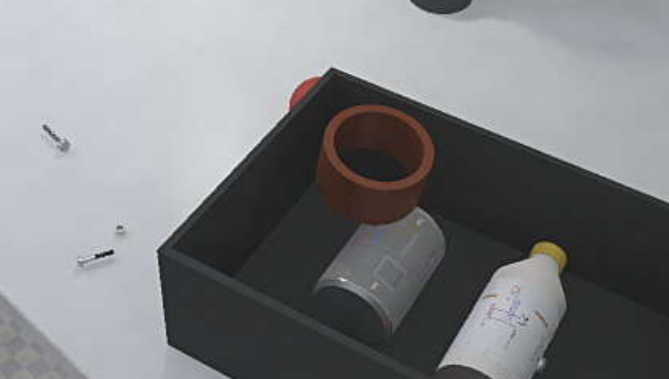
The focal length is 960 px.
depth reading for the surface at [480, 327]: 72.8 cm
sensor-to-bottle at [508, 332] distance: 72.1 cm
estimated 3D distance, the bottle at [508, 332] to the can at [378, 277]: 11.1 cm
